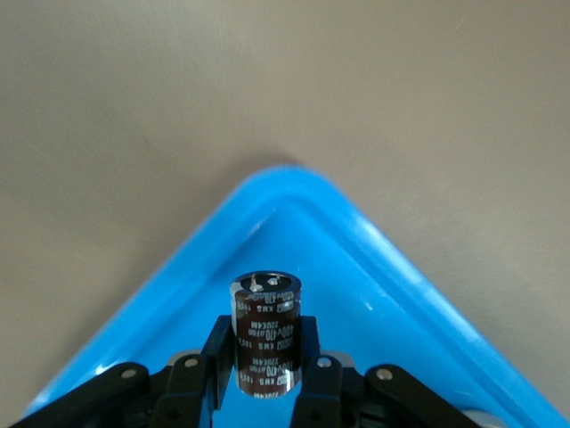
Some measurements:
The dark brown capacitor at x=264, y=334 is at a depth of 0.14 m.
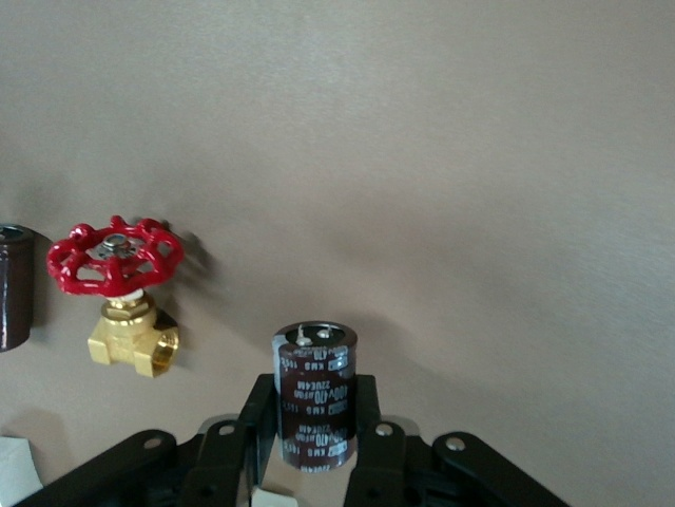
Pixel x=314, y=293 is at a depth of 0.19 m.
